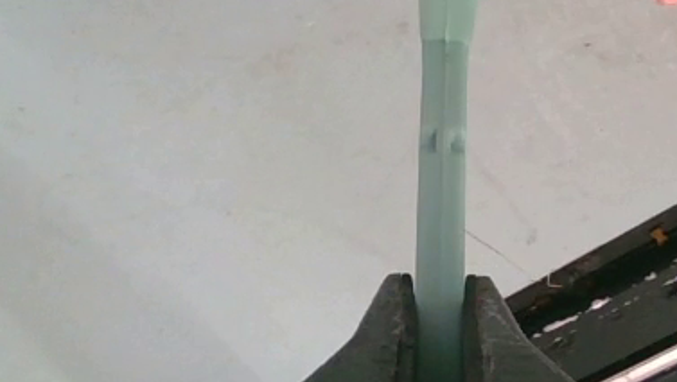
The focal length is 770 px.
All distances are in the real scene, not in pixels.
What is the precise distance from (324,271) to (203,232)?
0.212ft

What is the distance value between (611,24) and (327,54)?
13.1 cm

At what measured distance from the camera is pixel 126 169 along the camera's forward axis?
1.319 ft

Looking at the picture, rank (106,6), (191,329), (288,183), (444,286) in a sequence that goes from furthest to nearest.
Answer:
(191,329)
(288,183)
(106,6)
(444,286)

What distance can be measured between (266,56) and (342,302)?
0.446 ft

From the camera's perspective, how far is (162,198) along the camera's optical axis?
406 mm

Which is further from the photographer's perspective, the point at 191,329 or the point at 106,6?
the point at 191,329

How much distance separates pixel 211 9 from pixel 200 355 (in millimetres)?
193

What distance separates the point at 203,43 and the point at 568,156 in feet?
0.59

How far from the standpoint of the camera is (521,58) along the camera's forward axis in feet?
1.15

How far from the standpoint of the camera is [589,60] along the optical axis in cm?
34.4

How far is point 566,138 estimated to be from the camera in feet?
1.19

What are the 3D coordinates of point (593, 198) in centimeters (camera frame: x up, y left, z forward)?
(-0.4, -12.8, 37.2)

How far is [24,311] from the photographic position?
447mm

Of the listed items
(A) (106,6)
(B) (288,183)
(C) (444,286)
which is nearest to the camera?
(C) (444,286)

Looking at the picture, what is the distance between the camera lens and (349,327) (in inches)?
16.65

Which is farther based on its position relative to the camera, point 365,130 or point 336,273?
point 336,273

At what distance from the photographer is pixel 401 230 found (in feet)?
1.29

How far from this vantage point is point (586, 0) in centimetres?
33.4

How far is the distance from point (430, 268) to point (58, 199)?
329 millimetres

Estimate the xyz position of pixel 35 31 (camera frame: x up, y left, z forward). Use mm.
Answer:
(73, 137, 379)

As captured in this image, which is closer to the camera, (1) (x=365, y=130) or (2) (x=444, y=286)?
(2) (x=444, y=286)

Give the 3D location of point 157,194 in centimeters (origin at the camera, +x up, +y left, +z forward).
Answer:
(-0.2, 8.9, 40.5)
